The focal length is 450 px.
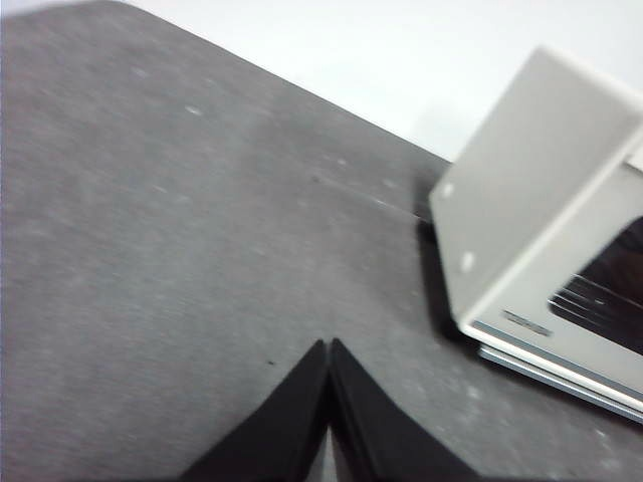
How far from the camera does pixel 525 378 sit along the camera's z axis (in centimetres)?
36.8

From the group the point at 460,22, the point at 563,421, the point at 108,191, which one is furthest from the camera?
the point at 460,22

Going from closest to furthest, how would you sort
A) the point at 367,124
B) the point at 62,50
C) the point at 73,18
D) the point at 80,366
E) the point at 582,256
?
the point at 80,366
the point at 582,256
the point at 62,50
the point at 73,18
the point at 367,124

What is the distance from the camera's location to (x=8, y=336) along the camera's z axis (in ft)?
0.69

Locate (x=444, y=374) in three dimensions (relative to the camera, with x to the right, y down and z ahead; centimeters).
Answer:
(8.2, 9.5, 32.6)

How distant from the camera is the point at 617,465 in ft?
1.09

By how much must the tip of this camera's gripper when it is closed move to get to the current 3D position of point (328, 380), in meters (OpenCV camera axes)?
(-0.001, 0.002, -0.019)

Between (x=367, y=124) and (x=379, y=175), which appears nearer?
(x=379, y=175)

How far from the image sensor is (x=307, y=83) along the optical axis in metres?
0.70

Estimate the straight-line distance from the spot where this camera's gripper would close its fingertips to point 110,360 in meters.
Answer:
0.15

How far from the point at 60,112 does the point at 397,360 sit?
12.82 inches

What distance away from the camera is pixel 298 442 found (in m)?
0.08

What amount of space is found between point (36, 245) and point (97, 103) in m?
0.20

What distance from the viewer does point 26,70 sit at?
1.298ft

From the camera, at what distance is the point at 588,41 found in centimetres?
65.3

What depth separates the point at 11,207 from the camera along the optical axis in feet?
0.89

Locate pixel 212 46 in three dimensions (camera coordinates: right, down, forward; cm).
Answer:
(-17.2, -28.7, 67.5)

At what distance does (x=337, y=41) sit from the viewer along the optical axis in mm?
670

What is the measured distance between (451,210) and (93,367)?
0.32 meters

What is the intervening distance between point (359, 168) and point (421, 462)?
1.662 ft

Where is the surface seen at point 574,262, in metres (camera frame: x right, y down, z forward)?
(0.155, 0.013, 0.291)

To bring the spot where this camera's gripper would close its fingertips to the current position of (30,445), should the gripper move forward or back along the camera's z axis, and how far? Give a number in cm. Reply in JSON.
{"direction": "forward", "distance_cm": 5.7}

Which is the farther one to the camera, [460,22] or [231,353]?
[460,22]

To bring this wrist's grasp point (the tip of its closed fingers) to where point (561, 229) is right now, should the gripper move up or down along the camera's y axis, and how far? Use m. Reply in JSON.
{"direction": "up", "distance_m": 0.037}

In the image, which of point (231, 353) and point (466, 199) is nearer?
point (231, 353)

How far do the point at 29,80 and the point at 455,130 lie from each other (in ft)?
1.89

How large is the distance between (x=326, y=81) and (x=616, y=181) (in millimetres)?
519
